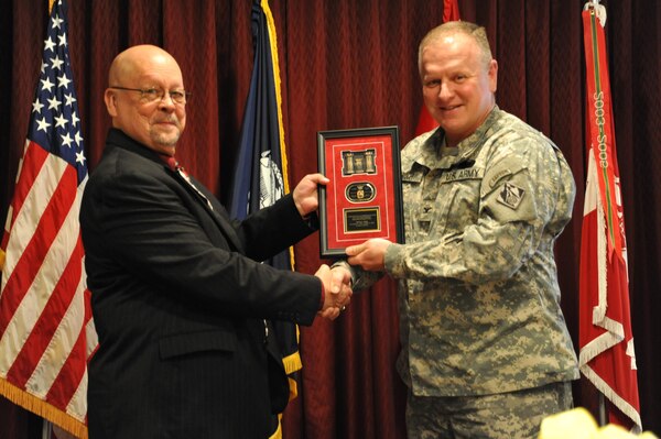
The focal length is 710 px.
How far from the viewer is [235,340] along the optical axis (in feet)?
7.35

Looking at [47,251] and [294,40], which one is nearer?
[47,251]

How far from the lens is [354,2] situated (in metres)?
4.01

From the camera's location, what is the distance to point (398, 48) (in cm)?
403

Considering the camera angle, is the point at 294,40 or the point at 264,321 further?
the point at 294,40

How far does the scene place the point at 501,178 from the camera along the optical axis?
229 centimetres

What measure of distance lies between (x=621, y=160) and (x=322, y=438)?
2.34m

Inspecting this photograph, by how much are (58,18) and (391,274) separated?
6.99 ft

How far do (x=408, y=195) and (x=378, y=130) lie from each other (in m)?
0.27

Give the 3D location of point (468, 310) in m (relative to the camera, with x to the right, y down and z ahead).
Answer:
(0.46, 0.31, 2.36)

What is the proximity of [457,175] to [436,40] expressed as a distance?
19.2 inches

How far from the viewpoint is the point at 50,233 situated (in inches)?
127

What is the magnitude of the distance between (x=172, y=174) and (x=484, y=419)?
1.30 m

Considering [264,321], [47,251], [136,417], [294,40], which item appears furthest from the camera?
[294,40]

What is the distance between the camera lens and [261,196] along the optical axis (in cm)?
358

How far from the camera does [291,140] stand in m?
3.88

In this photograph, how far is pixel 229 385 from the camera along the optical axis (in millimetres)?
2205

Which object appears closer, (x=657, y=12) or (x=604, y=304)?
(x=604, y=304)

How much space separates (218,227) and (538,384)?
117 centimetres

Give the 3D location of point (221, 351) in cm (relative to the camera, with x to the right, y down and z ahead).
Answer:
(-34, 41, 220)

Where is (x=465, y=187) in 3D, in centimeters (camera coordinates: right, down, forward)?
(46, -11, 239)

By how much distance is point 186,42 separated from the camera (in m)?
3.75

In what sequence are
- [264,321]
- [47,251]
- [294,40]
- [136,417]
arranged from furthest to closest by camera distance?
1. [294,40]
2. [47,251]
3. [264,321]
4. [136,417]
